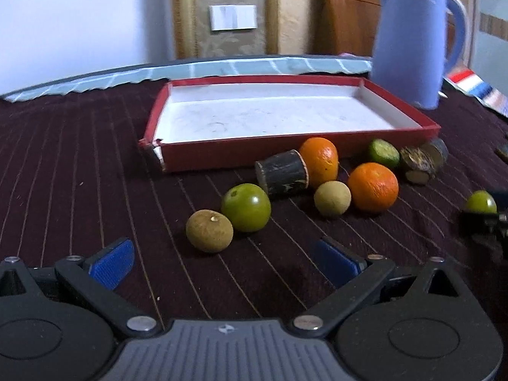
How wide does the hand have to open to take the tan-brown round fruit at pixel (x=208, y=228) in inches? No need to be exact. Around 1 inch.
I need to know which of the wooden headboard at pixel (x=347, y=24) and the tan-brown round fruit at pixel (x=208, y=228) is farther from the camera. The wooden headboard.
